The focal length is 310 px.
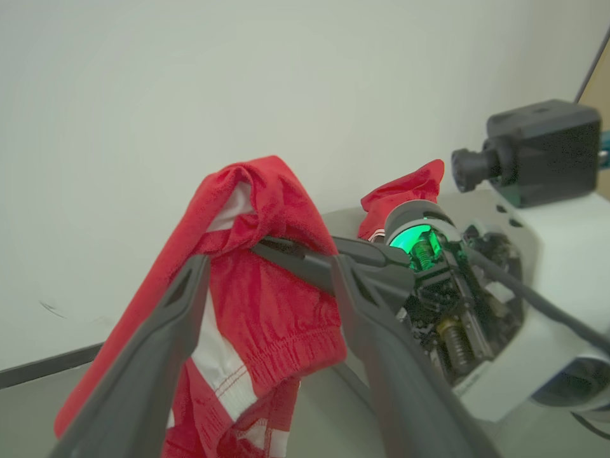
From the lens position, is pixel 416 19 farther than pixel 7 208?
Yes

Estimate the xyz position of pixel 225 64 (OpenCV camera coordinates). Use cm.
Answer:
(-13.4, -28.2, 51.9)

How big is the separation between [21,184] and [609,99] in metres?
2.19

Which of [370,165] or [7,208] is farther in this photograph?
[370,165]

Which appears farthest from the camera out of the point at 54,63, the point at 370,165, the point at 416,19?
the point at 370,165

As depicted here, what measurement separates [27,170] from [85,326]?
34.0cm

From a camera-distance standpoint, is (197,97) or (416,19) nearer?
(197,97)

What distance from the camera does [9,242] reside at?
17.63 inches

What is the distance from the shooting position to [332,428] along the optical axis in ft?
2.18

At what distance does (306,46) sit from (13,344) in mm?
790

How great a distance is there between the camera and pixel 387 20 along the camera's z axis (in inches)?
26.17

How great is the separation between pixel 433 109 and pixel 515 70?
429mm

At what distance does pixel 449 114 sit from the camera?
0.98 metres

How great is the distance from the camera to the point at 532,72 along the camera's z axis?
116.2 cm

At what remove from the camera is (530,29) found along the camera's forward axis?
1.02m

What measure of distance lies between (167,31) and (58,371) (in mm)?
691

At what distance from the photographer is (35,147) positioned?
1.352 ft

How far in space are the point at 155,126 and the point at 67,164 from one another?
14.8cm

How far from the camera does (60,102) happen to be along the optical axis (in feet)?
1.33

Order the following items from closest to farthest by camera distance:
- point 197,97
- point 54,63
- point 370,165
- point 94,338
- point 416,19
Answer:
point 54,63, point 197,97, point 94,338, point 416,19, point 370,165

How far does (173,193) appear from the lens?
578 mm

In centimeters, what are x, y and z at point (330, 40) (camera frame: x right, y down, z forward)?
(5.1, -37.2, 61.1)

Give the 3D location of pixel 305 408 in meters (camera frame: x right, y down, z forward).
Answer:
(0.001, 0.387, 0.683)
